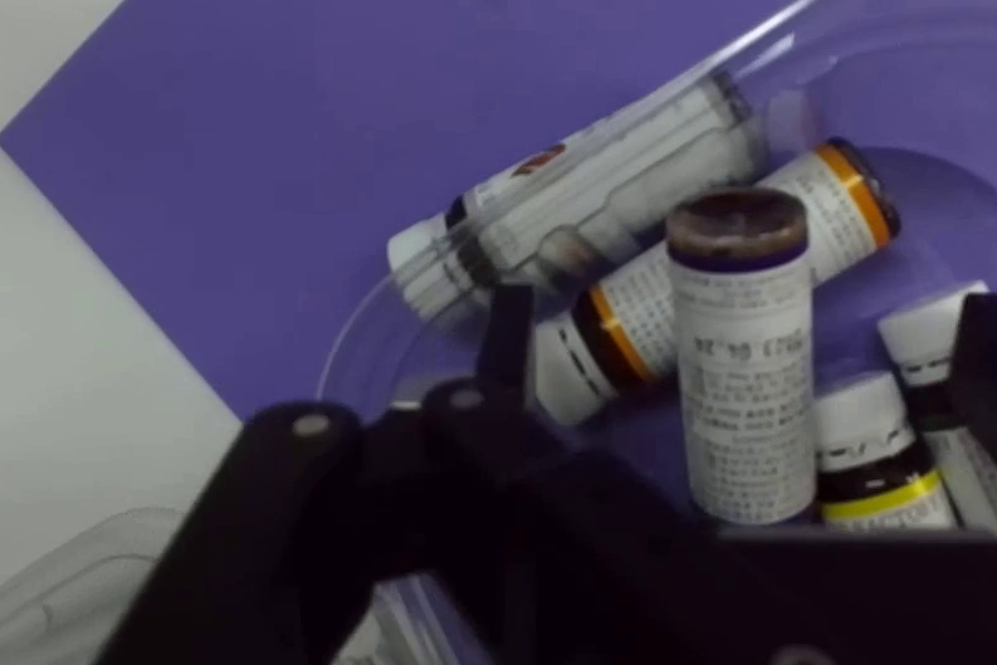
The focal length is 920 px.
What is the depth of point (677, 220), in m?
0.157
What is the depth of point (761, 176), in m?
0.185
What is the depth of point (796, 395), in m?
0.160
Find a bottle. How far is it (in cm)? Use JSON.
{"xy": [734, 231], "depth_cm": 15.2}
